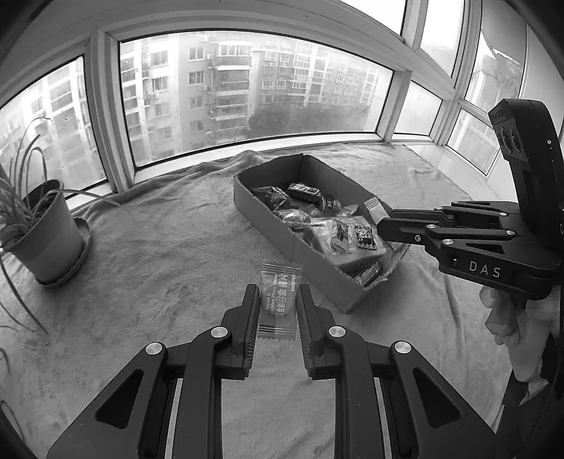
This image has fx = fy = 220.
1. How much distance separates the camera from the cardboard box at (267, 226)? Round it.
0.30 m
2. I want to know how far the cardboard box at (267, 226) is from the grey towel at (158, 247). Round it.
0.17 m
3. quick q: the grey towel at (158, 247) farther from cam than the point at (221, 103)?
No
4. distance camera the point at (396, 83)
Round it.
0.58 m
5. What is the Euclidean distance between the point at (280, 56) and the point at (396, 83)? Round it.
0.50 m
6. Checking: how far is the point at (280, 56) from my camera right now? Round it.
0.38 m
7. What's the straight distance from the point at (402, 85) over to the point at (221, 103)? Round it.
0.67 m
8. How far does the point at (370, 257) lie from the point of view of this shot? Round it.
0.28 m
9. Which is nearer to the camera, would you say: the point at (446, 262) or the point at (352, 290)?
The point at (446, 262)
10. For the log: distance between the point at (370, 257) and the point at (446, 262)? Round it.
0.19 m
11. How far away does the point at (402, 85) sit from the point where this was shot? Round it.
0.57 m
